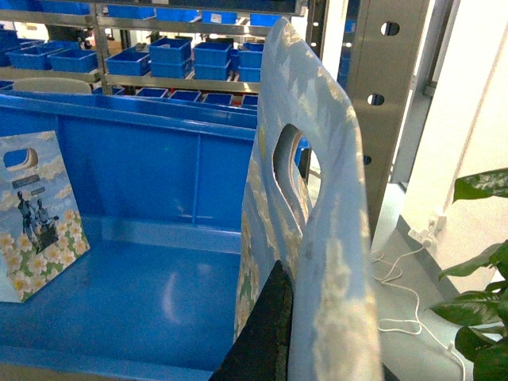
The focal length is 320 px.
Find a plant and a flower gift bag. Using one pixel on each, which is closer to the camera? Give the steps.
Plant: pixel (473, 309), depth ≈ 91.8 cm
Flower gift bag: pixel (43, 238), depth ≈ 34.9 cm
Depths: 34.9 < 91.8
Closer to the camera: flower gift bag
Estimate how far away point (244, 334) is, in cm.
6.8
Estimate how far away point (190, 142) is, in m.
0.425
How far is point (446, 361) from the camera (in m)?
1.294
